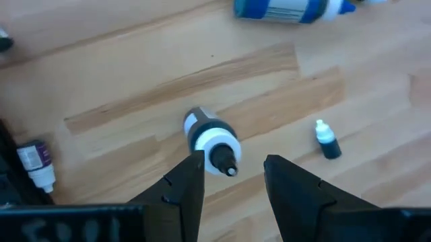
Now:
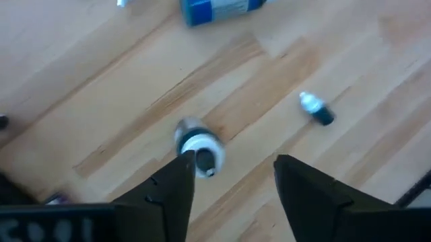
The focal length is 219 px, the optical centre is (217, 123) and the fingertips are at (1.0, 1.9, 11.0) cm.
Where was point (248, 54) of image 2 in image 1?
[282, 64]
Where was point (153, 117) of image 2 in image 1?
[167, 95]
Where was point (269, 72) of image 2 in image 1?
[295, 90]
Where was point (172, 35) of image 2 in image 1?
[214, 20]
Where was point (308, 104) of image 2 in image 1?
[321, 133]
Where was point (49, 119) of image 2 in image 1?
[54, 60]
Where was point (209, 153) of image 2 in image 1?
[231, 150]
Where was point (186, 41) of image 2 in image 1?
[226, 31]
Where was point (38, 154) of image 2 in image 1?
[30, 92]
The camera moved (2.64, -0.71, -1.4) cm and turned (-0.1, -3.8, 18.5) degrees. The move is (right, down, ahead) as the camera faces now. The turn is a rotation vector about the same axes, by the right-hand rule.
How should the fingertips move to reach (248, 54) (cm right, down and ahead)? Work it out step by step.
In image 1: (282, 64)
Lens distortion: small
With the camera's turn undone = (282, 64) rotated by (0.1, 3.8, -18.5) degrees = (275, 42)
Parallax in x = 275 − 248 = 27 px
Pixels from centre = 275 − 217 = 58 px
Depth = (focal length × move right − pixels from centre × move ahead) / parallax = (219 × 2.64 − 58 × (-1.4)) / 27 = (578.16 − (-81.2)) / 27 = 659.36 / 27 = 24.4 cm
Right of the camera = (x − centre x) × depth / focal length = (248 − 217) × 24.4 / 219 = 3.5 cm
Down from the camera = (y − centre y) × depth / focal length = (54 − 123) × 24.4 / 219 = -7.7 cm
Offset = (right, down, depth) − fingertips = (3.5, -7.7, 24.4) − (1.0, 1.9, 11.0) = (2.5, -9.6, 13.4) cm
Would the fingertips close on that exact spot? no
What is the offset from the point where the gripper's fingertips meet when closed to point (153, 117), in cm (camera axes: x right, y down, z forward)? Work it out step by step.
In image 1: (167, 95)
Lens distortion: small
With the camera's turn undone = (167, 95) rotated by (0.1, 3.8, -18.5) degrees = (176, 110)
Parallax in x = 176 − 153 = 23 px
Pixels from centre = 176 − 217 = -41 px
Depth = (focal length × move right − pixels from centre × move ahead) / parallax = (219 × 2.64 − (-41) × (-1.4)) / 23 = (578.16 − 57.4) / 23 = 520.76 / 23 = 22.6 cm
Right of the camera = (x − centre x) × depth / focal length = (153 − 217) × 22.6 / 219 = -6.6 cm
Down from the camera = (y − centre y) × depth / focal length = (117 − 123) × 22.6 / 219 = -0.6 cm
Offset = (right, down, depth) − fingertips = (-6.6, -0.6, 22.6) − (1.0, 1.9, 11.0) = (-7.6, -2.5, 11.6) cm
Would the fingertips close on that exact spot? no
